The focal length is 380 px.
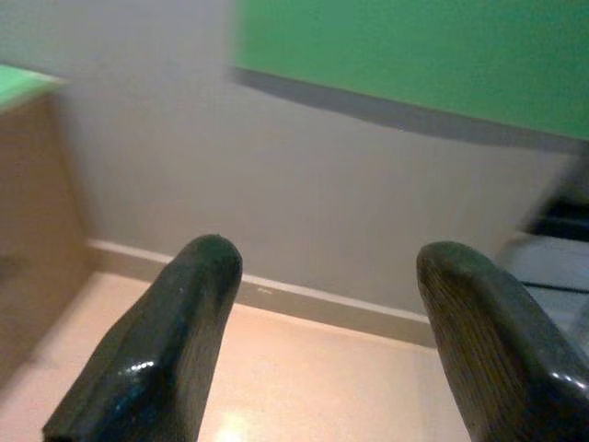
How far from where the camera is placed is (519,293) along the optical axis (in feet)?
0.23

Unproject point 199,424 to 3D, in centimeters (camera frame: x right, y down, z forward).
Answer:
(-2.0, 4.2, 7.8)

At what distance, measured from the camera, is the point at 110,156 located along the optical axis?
0.78m

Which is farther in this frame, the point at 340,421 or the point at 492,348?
the point at 340,421

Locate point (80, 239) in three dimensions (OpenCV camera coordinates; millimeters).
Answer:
(-545, 45, 942)

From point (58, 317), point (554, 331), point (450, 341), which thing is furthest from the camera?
point (58, 317)

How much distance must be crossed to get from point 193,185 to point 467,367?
0.77 m

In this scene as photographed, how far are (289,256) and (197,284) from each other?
810 mm

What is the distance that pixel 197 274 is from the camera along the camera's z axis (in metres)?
0.07

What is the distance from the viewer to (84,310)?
0.95 metres

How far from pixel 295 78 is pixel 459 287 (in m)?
0.59

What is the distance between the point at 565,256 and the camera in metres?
0.83

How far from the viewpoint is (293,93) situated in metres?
0.63

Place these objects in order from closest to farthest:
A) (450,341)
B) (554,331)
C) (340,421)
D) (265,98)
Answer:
(554,331)
(450,341)
(265,98)
(340,421)

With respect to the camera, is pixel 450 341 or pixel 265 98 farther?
pixel 265 98

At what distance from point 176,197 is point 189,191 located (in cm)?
3.4

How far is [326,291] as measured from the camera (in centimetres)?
93.8

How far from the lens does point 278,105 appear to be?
65.2 cm

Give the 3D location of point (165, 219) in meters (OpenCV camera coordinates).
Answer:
(-0.297, -0.005, 0.844)

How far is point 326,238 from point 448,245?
74.0 cm

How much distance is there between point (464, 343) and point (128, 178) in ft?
2.74

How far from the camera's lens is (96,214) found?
867 millimetres

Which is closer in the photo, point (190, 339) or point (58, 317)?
point (190, 339)
